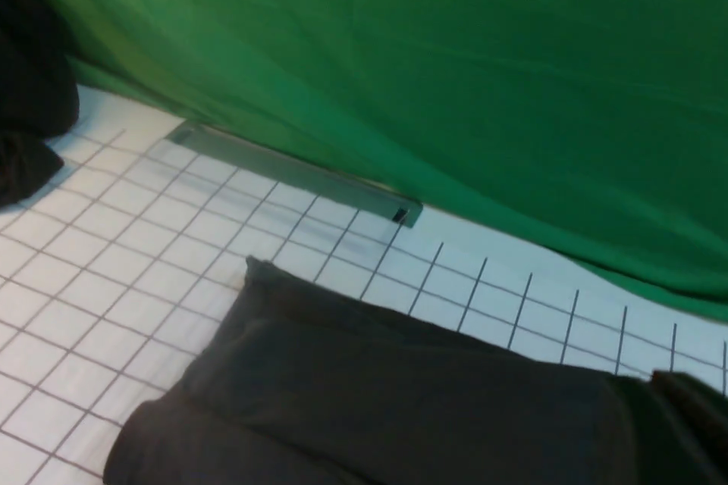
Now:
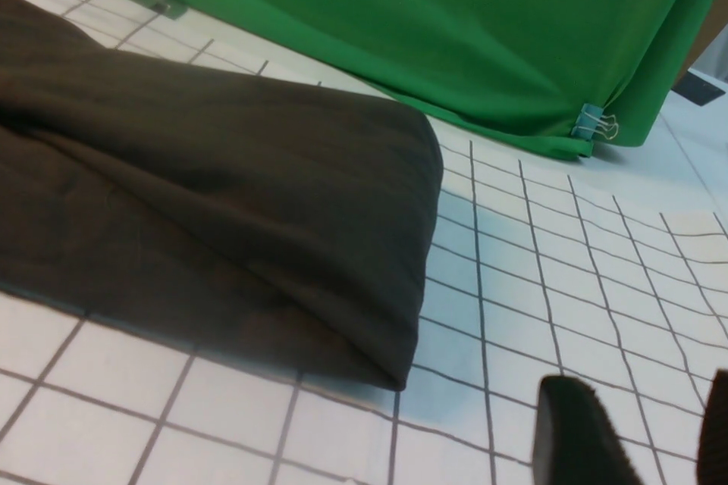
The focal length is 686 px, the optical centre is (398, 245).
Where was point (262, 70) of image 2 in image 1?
[483, 276]
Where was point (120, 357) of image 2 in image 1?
out of view
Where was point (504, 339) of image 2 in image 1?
out of view
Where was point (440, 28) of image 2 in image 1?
[644, 218]
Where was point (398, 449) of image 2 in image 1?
out of view
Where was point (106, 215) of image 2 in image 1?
out of view
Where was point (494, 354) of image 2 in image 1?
out of view
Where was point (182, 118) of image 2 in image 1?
[420, 424]
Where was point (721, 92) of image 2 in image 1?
out of view
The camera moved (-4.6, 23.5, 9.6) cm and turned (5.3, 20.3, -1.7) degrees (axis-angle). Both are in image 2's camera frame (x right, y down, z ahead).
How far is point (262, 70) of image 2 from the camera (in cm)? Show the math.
Match in image 1: (483, 276)
Lens distortion: small
With the camera's turn undone = (483, 276) rotated by (-5.3, -20.3, 1.7) degrees = (234, 341)
Shift in y = 341 - 70 = 271 px
Pixels from centre = 341 - 245 = 96 px
Depth = (focal length · move down - pixels from centre · move ahead) / shift = (686 · 23.5 - 96 · 9.6) / 271 = (16121 - 921.6) / 271 = 15199.4 / 271 = 56.1 cm
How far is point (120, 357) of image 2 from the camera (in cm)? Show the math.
Match in image 1: out of view, so can't triangulate
Depth by eye ≈ 28.6 cm
